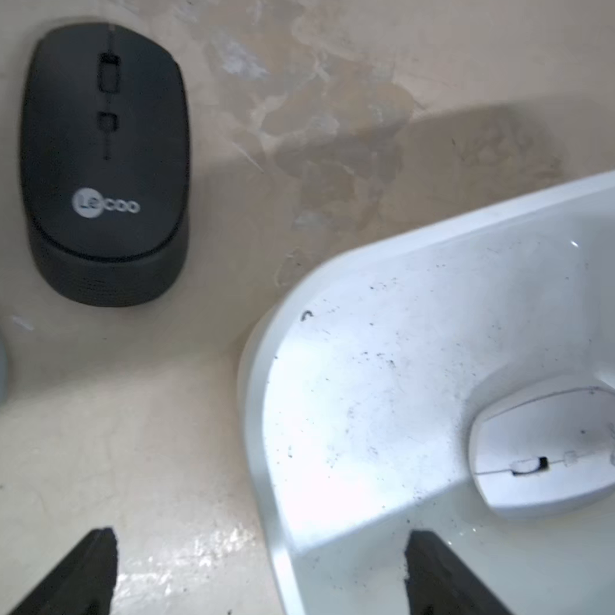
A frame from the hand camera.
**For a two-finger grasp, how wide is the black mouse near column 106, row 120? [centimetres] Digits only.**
5.5

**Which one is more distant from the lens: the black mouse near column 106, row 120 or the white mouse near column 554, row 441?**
white mouse

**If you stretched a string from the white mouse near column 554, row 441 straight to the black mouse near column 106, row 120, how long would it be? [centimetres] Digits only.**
23.7

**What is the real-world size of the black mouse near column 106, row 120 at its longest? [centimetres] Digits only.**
9.5

